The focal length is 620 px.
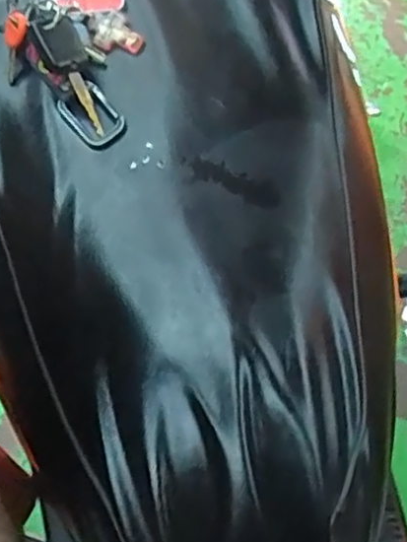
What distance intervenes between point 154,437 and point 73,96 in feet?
0.818

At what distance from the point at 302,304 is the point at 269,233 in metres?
0.054

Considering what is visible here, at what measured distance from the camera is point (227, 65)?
472 millimetres

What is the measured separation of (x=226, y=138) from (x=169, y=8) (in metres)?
0.131

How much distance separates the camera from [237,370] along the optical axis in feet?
1.204

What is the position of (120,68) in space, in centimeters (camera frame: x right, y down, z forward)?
(-6.3, -15.4, 47.4)

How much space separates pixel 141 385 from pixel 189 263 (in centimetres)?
8.4

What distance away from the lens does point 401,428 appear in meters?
1.279

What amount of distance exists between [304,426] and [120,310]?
138 millimetres

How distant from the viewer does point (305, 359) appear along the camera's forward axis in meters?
0.390

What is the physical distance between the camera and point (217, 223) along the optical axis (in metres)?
0.417

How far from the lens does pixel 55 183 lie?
1.496 feet

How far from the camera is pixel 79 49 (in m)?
0.453

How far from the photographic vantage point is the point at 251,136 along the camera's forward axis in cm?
44.9

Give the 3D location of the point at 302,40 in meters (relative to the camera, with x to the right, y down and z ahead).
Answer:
(0.078, -0.182, 0.486)

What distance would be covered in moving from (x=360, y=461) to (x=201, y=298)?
0.152 metres

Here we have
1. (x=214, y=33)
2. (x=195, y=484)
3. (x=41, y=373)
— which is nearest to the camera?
(x=195, y=484)

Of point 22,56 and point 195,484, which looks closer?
point 195,484

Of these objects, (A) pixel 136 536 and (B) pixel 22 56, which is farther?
(B) pixel 22 56

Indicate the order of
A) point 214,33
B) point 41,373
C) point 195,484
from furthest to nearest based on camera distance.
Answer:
point 214,33 > point 41,373 > point 195,484

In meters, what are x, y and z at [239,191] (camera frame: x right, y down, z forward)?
(0.025, -0.055, 0.429)

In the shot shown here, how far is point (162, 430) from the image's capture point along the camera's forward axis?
37.5 centimetres
